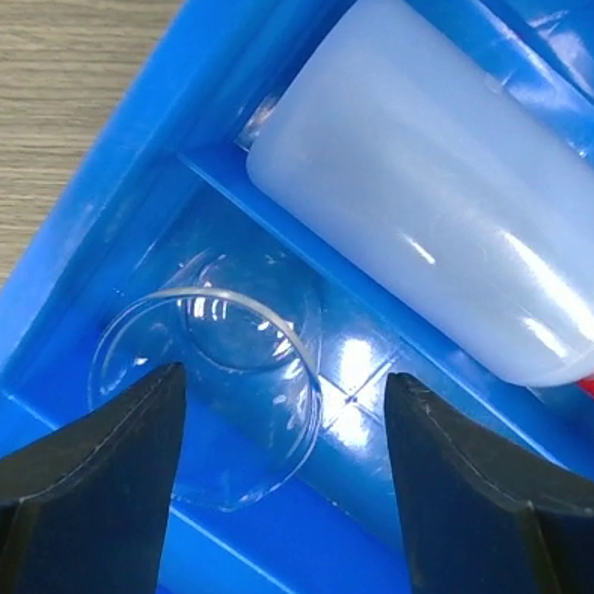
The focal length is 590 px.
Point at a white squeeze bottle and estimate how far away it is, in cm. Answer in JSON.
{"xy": [392, 145], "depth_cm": 13.4}
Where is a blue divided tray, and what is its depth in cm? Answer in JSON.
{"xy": [548, 24], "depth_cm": 16.9}
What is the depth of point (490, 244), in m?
0.140
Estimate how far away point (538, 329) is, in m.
0.148
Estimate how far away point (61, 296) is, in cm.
13.8
